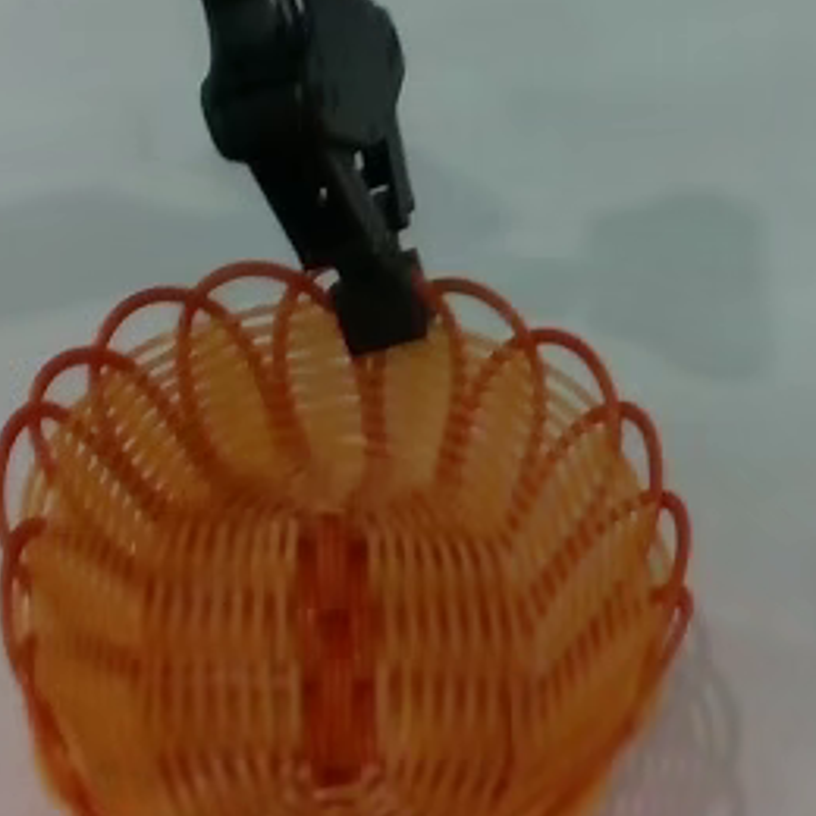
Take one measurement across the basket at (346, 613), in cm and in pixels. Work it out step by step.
Actual size ≈ 15.1 cm
Edge pixels: (1, 601), (688, 601)
Apparent size = 688 − 1 = 687 px
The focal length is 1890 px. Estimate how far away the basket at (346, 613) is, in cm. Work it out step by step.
Depth = focal length × actual size / apparent size = 1890 × 15.1 / 687 = 41.5 cm
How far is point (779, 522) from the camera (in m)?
0.48
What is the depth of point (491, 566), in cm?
43.2
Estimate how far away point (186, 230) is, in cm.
58.0
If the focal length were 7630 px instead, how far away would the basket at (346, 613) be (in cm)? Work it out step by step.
Depth = focal length × actual size / apparent size = 7630 × 15.1 / 687 = 167.7 cm
